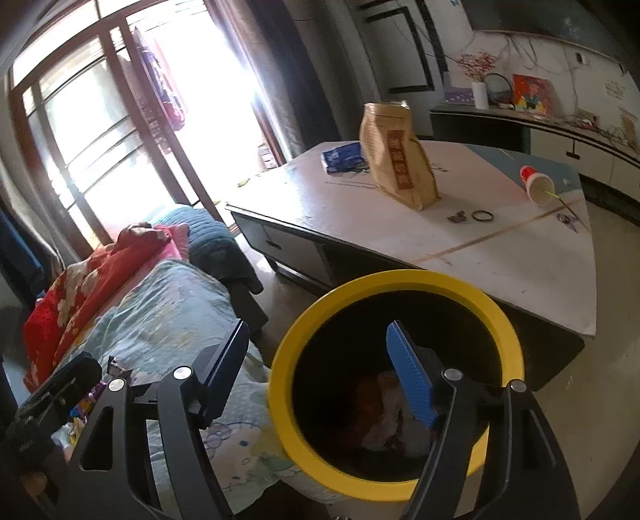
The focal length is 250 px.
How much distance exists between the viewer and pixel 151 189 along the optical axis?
4.580 feet

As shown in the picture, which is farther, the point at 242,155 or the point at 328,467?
the point at 242,155

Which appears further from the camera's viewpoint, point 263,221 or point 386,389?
point 263,221

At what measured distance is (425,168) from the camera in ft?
1.63

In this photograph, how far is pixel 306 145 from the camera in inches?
66.08

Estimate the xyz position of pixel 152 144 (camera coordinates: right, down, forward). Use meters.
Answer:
(-1.107, -0.797, 1.222)

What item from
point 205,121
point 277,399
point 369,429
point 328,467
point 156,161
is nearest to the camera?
point 328,467

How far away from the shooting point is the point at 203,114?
1853 mm

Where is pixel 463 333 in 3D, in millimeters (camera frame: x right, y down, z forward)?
(184, 88, 262)

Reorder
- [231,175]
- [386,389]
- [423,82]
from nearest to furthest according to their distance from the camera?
[386,389]
[423,82]
[231,175]

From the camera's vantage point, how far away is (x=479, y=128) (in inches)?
44.50

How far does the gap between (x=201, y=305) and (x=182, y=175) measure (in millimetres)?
1565

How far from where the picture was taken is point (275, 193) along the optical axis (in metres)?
0.93

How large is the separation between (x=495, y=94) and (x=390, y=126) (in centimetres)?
155.9

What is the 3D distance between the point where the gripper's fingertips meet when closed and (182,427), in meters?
0.09

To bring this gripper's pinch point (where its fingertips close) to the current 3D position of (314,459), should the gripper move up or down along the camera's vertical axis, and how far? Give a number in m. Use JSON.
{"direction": "down", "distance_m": 0.142}

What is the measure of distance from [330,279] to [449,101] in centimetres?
174.8

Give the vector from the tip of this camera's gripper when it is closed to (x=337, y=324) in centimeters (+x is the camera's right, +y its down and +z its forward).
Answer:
(2.5, 4.5, 19.0)

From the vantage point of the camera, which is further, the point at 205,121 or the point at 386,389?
the point at 205,121

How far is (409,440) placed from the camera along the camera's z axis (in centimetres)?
29.8

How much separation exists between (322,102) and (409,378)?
6.699 feet

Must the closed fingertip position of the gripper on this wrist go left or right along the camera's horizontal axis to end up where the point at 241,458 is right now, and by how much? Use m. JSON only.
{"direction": "left", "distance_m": 0.066}

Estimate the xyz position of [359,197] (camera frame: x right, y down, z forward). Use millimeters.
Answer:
(117, -185, 670)

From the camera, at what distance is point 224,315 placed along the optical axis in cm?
41.9

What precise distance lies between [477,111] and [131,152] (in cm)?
232.1

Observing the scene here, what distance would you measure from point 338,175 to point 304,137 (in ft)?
3.34

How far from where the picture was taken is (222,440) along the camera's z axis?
16.2cm
